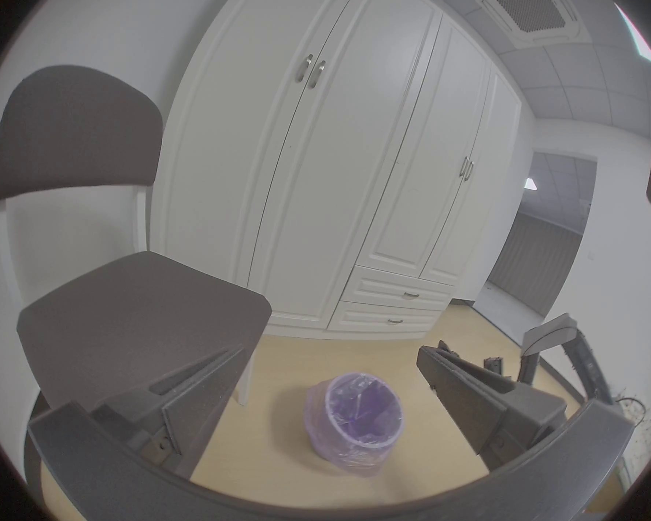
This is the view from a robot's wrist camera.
Query: Q: distance between the spot at pixel x=356, y=415 and the spot at pixel x=436, y=96? Answer in inches.
Result: Around 47.6 inches.
Query: Give the depth of the spot at pixel x=476, y=257 relative to the camera. Answer in inches.
Result: Around 73.5 inches.
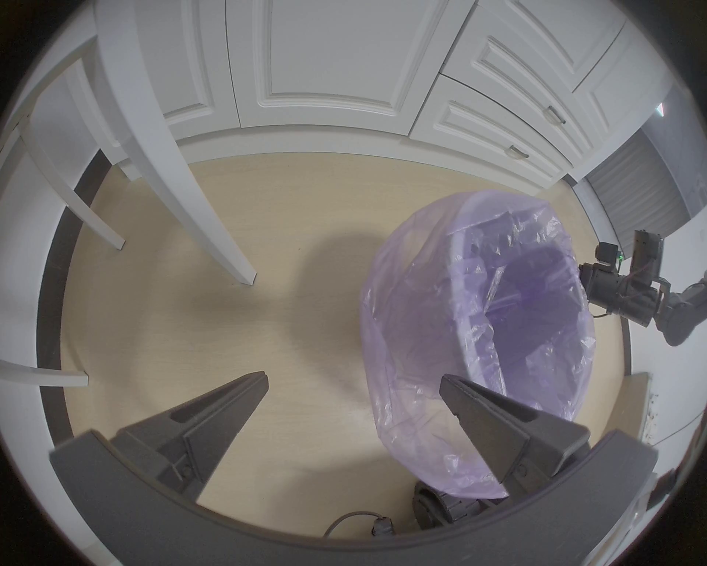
Query: Q: distance between the spot at pixel x=264, y=212 and the spot at pixel x=378, y=215? Answer in inches.
Result: Around 9.6 inches.
Query: Give the depth of the spot at pixel x=259, y=414 relative to the camera. Answer in inches.
Result: Around 9.7 inches.
